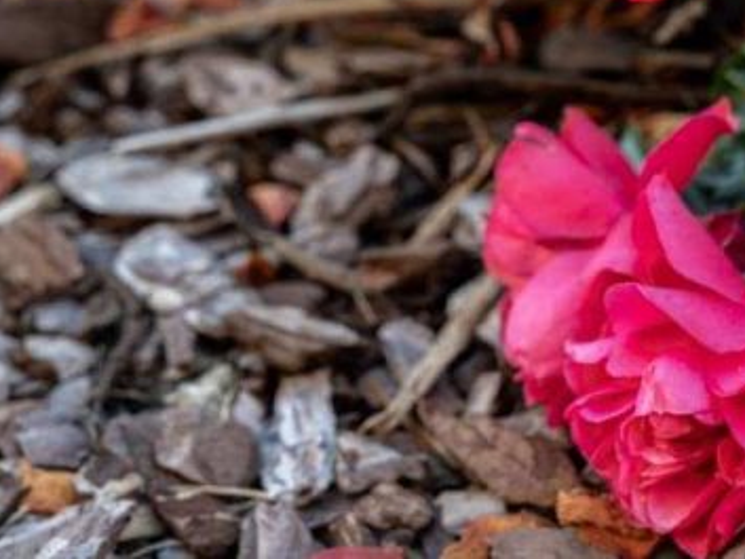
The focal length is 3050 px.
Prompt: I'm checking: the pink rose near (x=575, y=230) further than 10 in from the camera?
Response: yes

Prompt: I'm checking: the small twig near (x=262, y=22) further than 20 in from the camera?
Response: yes

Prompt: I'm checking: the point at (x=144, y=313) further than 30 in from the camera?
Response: no

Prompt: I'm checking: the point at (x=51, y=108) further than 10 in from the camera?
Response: yes

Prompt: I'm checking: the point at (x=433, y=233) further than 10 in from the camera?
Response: yes

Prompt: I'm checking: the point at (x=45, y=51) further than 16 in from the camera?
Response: yes

